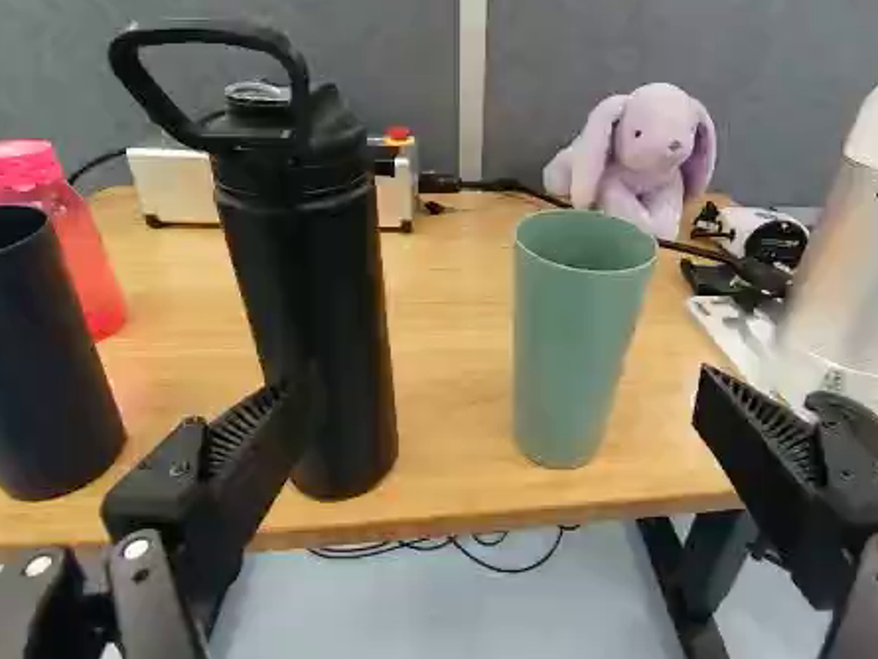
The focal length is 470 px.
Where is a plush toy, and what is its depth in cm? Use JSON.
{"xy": [644, 150], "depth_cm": 62.4}
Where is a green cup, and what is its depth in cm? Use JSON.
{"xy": [557, 336], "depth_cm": 27.6}
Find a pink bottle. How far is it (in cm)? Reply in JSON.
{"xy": [22, 170], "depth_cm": 33.7}
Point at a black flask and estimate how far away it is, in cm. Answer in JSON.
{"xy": [292, 180], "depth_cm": 19.9}
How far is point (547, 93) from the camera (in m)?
0.799
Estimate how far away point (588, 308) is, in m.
0.262
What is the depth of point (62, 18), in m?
0.670
